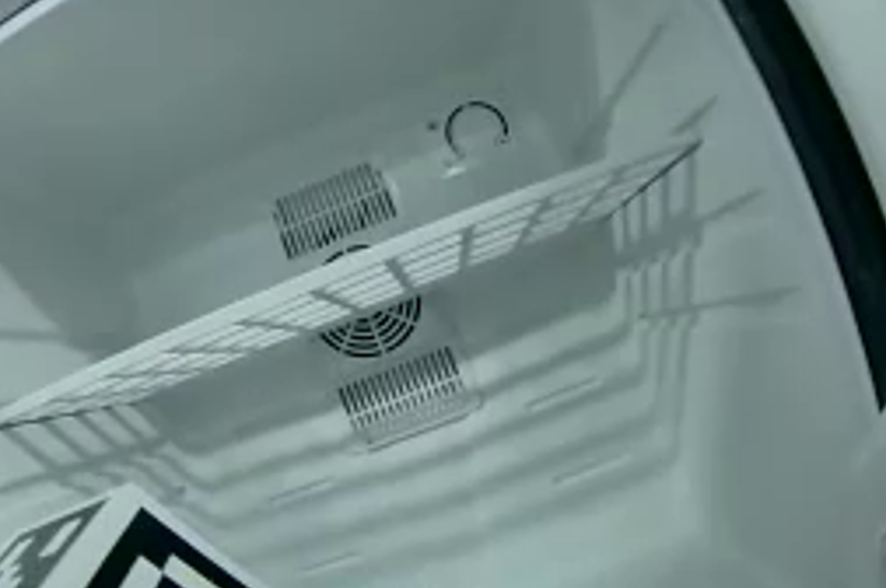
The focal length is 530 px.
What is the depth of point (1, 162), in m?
0.24
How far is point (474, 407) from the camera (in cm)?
38.2
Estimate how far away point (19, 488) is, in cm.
21.9
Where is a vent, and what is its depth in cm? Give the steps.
Location: (341, 208)
Edge pixels: (277, 233), (386, 187)
Span in the image = √((386 - 277)² + (233 - 187)²) = 118 px
Physical span ≈ 9.0 cm
Distance from the camera = focal length × physical span / span in the image = 530 × 9.0 / 118 = 40.4 cm
